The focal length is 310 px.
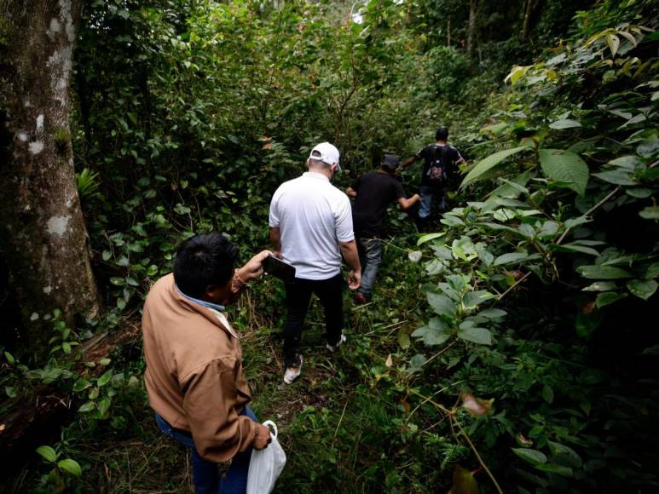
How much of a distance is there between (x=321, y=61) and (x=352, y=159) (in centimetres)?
151

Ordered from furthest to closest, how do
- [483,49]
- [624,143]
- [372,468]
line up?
[483,49]
[372,468]
[624,143]

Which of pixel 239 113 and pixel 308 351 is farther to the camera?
pixel 239 113

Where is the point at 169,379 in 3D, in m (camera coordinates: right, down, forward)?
(-0.74, 0.61, 1.42)

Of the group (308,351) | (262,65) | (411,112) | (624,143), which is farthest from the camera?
(411,112)

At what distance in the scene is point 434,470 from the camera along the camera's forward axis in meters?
2.03

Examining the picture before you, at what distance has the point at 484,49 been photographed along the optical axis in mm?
10078

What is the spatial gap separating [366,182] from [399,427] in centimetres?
278

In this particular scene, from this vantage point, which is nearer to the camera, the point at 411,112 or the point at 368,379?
the point at 368,379

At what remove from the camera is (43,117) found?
7.38 ft

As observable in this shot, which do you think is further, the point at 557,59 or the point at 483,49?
the point at 483,49

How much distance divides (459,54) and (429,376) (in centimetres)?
1188

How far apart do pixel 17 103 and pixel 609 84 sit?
13.0ft

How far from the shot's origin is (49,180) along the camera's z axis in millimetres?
2320

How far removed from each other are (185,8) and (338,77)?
2.09m

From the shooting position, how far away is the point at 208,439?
127 cm

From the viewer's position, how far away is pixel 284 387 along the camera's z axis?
2842 mm

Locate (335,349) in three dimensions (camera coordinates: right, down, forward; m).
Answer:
(0.06, 1.05, 3.16)

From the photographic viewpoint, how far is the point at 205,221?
12.5ft

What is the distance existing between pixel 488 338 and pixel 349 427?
1.69m

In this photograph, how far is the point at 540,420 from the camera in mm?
1521

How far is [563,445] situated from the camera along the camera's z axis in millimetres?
1322

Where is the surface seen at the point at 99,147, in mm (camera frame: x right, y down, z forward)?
(-2413, -1041, 3238)
